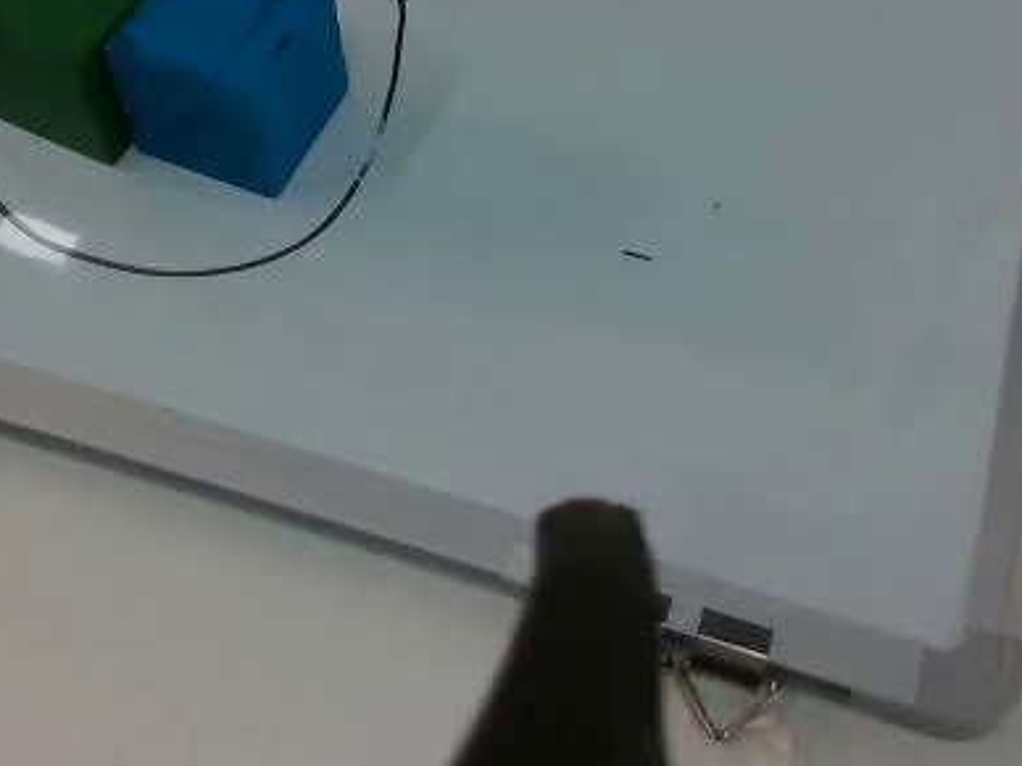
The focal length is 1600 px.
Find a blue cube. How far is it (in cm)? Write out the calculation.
Pixel: (225, 56)
Opposite edges: (122, 25), (338, 102)
Span in the image = √((338 − 122)² + (102 − 25)²) = 229 px
Real span ≈ 7.2 cm
Distance from the camera = focal length × real span / span in the image = 1600 × 7.2 / 229 = 50.3 cm
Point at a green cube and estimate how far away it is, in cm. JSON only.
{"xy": [32, 17], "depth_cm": 47.6}
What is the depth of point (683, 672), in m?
0.399
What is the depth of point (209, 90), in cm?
45.9
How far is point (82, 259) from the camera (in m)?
0.482
